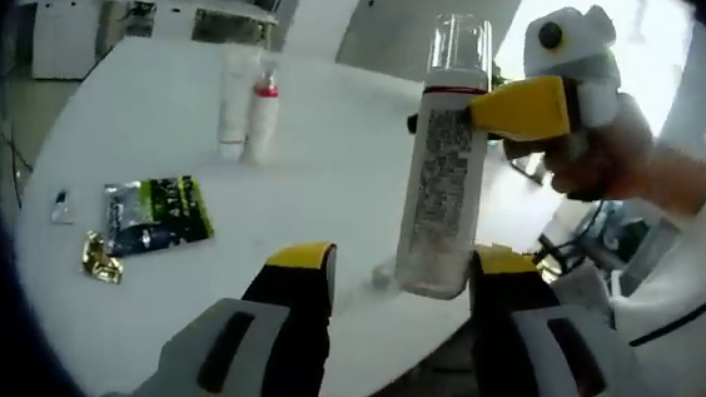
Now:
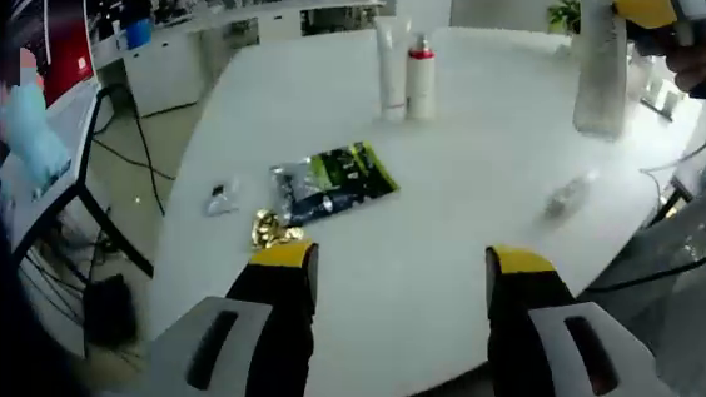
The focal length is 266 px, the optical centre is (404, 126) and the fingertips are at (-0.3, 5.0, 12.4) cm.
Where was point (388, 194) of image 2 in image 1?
[203, 240]
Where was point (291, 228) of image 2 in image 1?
[113, 257]
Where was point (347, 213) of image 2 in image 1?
[163, 253]
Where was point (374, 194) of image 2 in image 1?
[190, 238]
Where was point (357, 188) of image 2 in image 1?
[176, 227]
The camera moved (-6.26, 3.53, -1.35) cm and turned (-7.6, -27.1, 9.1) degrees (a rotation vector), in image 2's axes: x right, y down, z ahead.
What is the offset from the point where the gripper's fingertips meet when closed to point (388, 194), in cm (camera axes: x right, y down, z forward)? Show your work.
Same point in image 1: (203, 240)
Lens distortion: too large to triangulate
Depth by eye: about 32.8 cm
Right of the camera: about -2.0 cm
Down from the camera: about 8.7 cm
From the fingertips = (right, down, depth) - fingertips = (-2.0, 8.7, 32.8) - (-0.3, 5.0, 12.4) = (-1.7, 3.7, 20.4) cm
Would closing now pinch that exact spot? no
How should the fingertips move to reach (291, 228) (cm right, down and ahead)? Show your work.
Same point in image 1: (113, 257)
Lens distortion: too large to triangulate
Depth by eye: about 26.8 cm
Right of the camera: about -13.0 cm
Down from the camera: about 11.7 cm
From the fingertips = (right, down, depth) - fingertips = (-13.0, 11.7, 26.8) - (-0.3, 5.0, 12.4) = (-12.7, 6.7, 14.4) cm
Would closing now pinch that exact spot? no
